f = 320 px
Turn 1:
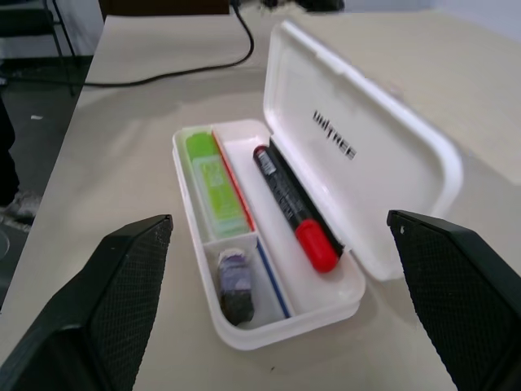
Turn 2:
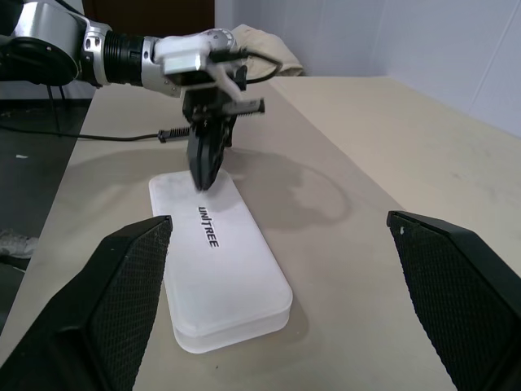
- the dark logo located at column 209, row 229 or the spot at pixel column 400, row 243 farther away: the dark logo located at column 209, row 229
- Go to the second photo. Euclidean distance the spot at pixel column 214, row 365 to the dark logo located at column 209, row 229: 12 centimetres
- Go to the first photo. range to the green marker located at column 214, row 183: 22 centimetres
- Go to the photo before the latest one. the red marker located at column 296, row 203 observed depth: 21 centimetres
